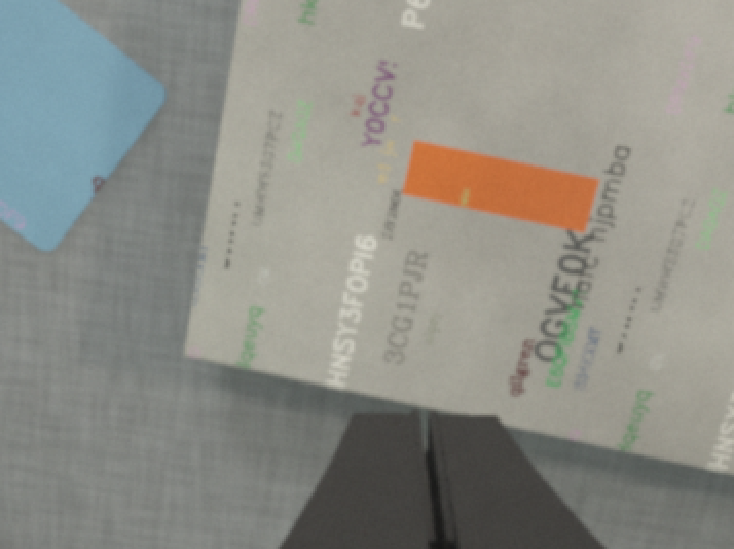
> Let me check the distance from the spot at pixel (167, 432) to the book at (568, 140).
13.0 cm.
> Tell me how far into the scene the book at (568, 140) sits, measured from the camera.
17.3 cm.
> What is the Euclidean distance between the spot at pixel (543, 231) and the spot at pixel (578, 410)?
4.3 cm.
> Distance of the spot at pixel (323, 169) from the lens?
17.7 cm.
> Give me the depth of the spot at pixel (167, 432).
22.4 cm.
> Quick one: depth of the spot at pixel (531, 184)?
17.6 cm.
> What is the true 3D distance from the spot at pixel (350, 38) to the spot at pixel (531, 184)?
4.9 cm.
